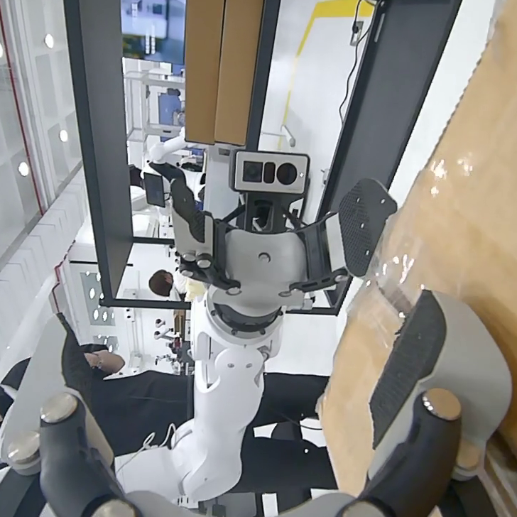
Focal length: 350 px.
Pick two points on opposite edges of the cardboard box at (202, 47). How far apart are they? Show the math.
Actual span ≈ 6.4 cm
Edges: (185, 47), (221, 48)
Span in the image = √((221 − 185)² + (48 − 47)²) = 36 px
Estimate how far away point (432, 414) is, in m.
0.07
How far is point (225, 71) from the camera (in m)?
0.60
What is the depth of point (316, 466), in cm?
88.9
